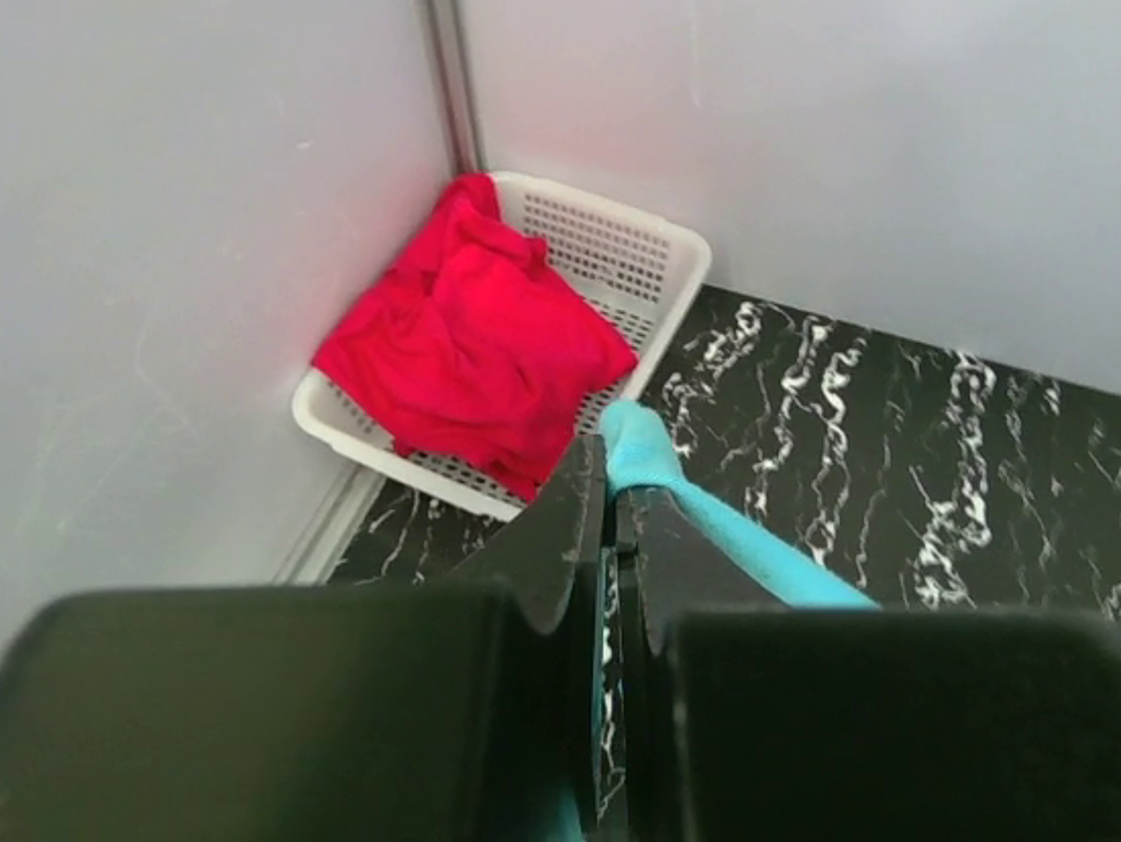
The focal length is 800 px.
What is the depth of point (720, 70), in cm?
66.6
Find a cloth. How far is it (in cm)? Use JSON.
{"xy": [467, 351], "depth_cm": 69.2}
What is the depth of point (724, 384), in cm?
80.4
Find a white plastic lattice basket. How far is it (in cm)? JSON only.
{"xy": [638, 266], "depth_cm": 82.8}
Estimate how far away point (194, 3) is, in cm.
45.7
